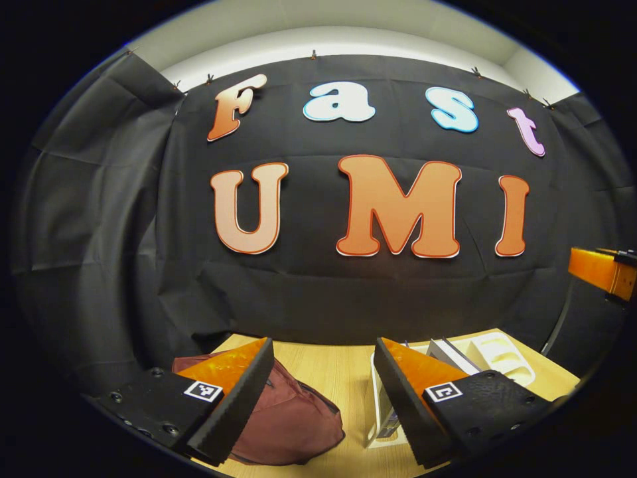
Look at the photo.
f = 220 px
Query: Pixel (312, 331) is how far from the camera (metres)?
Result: 0.680 m
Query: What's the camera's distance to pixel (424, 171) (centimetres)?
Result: 50.6 cm
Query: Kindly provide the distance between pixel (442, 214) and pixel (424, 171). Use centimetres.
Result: 14.3 cm
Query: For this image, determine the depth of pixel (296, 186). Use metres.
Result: 0.607 m
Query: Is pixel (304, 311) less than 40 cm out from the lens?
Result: no
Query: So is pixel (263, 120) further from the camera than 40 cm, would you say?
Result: yes
